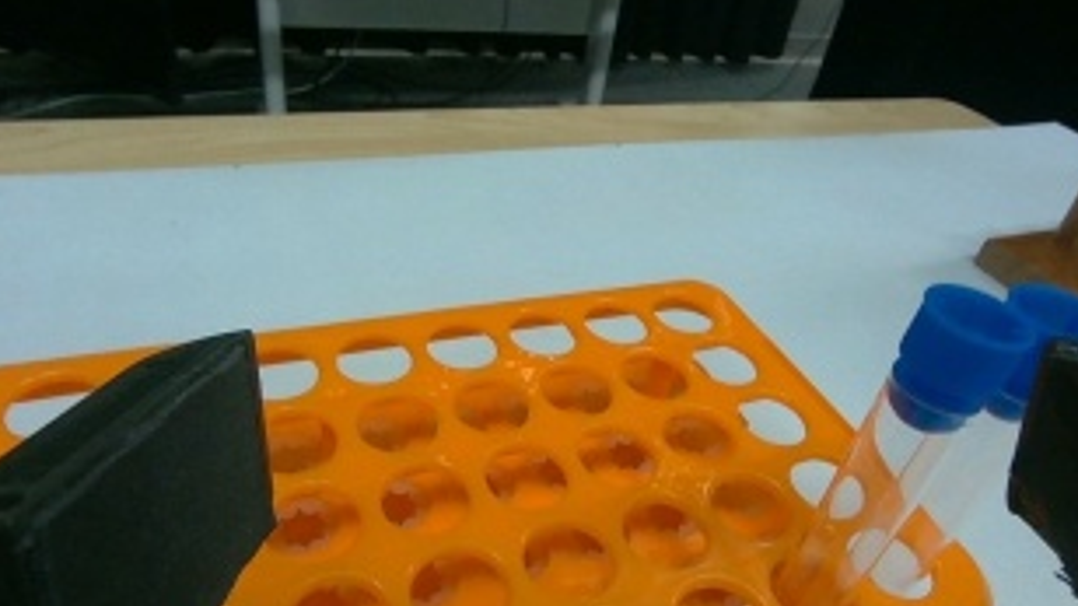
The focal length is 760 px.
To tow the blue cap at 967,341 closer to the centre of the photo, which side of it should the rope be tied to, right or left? left
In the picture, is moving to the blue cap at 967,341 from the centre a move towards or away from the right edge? towards
